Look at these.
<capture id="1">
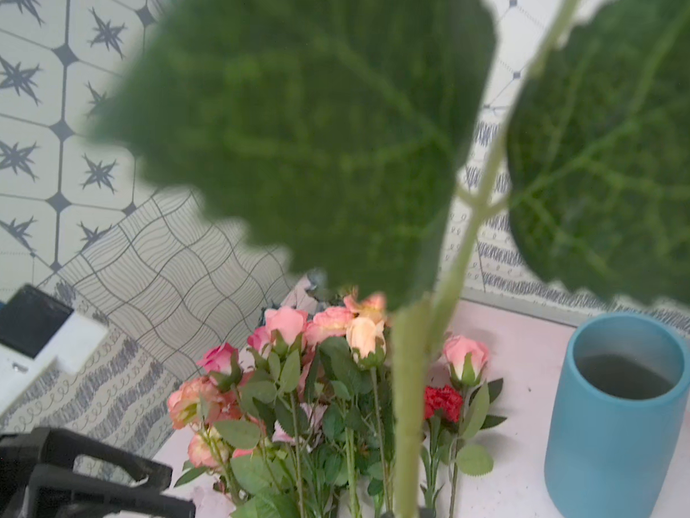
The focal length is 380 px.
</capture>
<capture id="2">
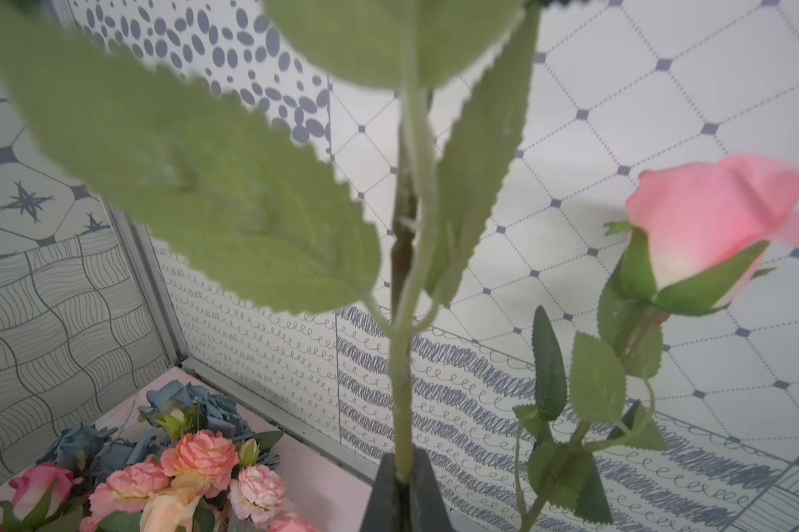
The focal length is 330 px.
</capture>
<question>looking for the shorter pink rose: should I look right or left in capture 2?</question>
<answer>left</answer>
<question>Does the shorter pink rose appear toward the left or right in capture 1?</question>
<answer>right</answer>
